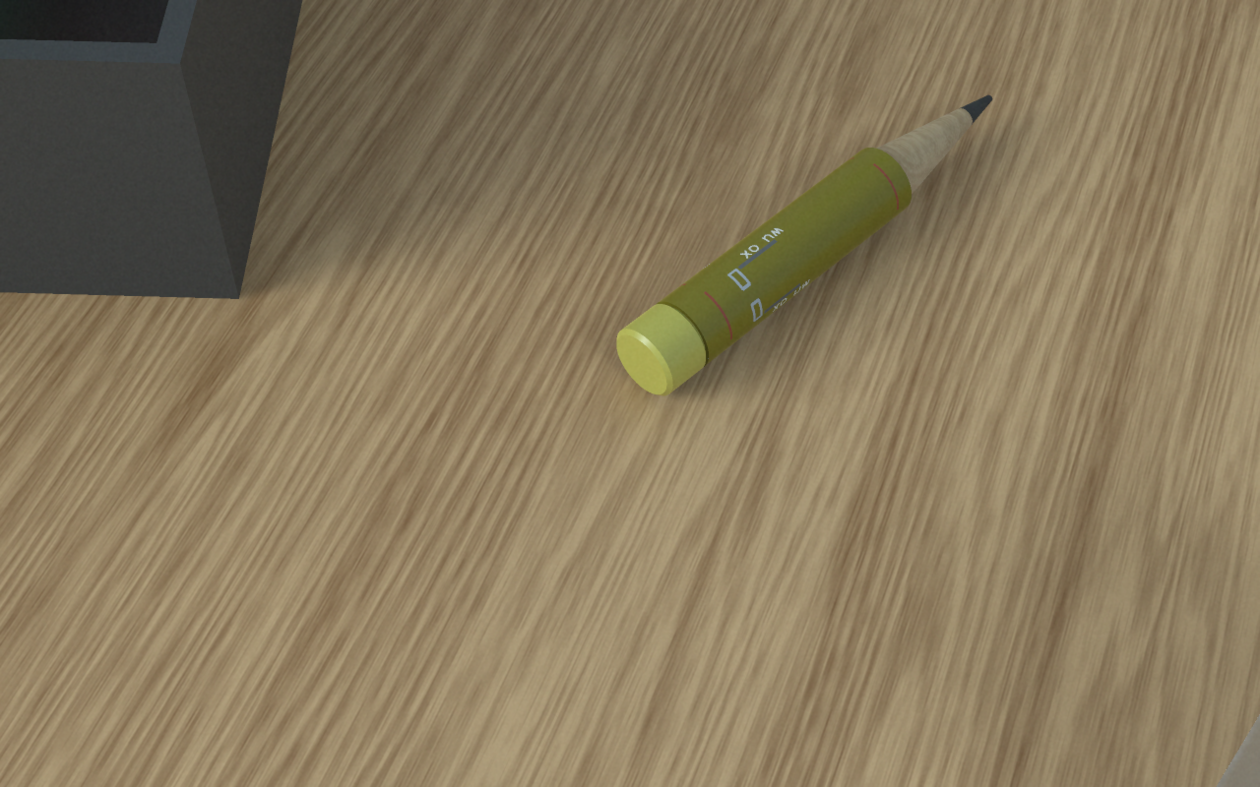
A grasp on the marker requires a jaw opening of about 0.7 in.
